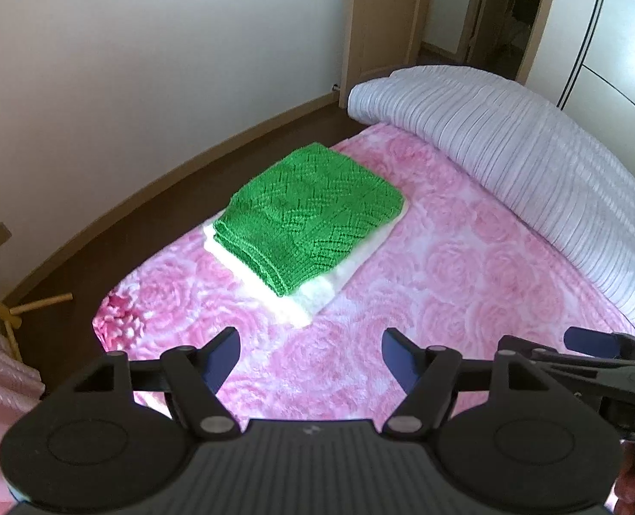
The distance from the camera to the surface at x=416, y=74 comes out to 83.7cm.
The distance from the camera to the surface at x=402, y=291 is 54.7cm.
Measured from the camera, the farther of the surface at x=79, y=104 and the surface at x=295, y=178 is the surface at x=79, y=104.
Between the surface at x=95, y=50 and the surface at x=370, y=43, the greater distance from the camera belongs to the surface at x=370, y=43.
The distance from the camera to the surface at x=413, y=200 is 66.6cm.
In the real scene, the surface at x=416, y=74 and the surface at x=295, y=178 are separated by 63.2cm, point to point.
